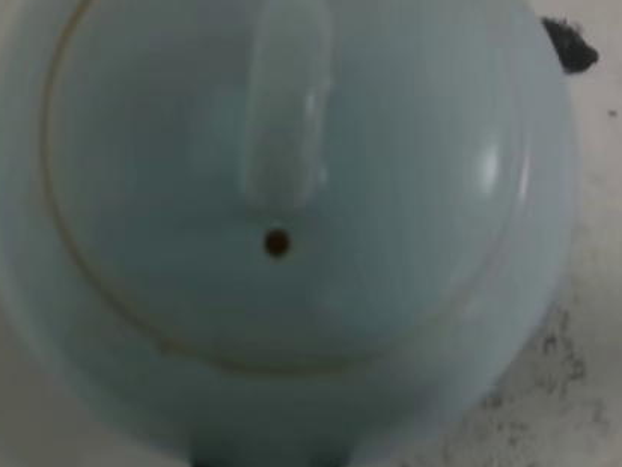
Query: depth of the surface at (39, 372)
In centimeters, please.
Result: 16.2 cm or so.
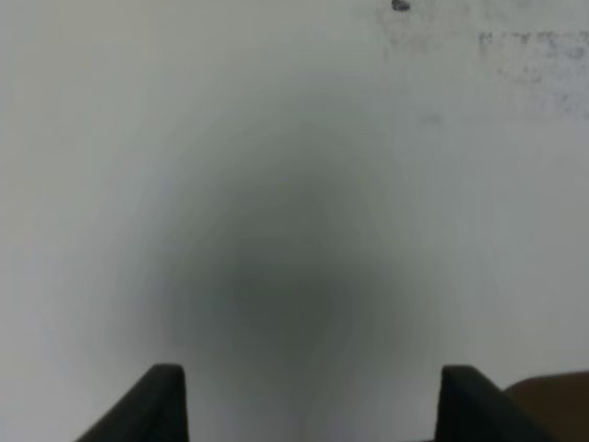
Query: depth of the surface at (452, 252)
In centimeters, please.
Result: 34.2 cm or so.
